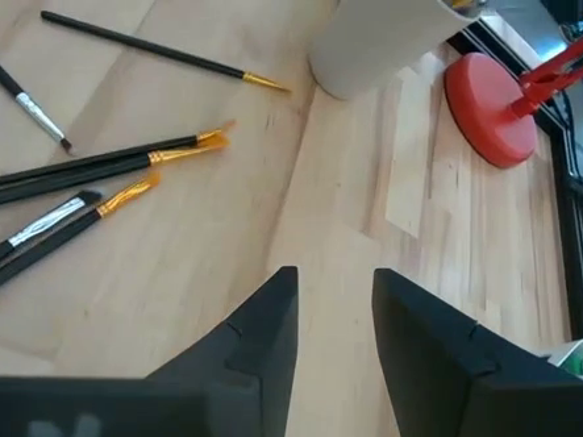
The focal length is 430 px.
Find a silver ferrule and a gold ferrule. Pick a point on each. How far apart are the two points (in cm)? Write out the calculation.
Silver ferrule: at (34, 111), depth ~ 22.7 cm
Gold ferrule: at (145, 184), depth ~ 24.7 cm
Difference across the image ~ 6.4 cm
Depth difference = 24.7 - 22.7 = 2.0 cm
Total distance = sqrt(difference across the image**2 + depth difference**2) = sqrt(6.4**2 + 2.0**2) = 6.7 cm
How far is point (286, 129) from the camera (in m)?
0.330
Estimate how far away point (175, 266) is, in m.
0.247
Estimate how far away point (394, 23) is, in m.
0.296
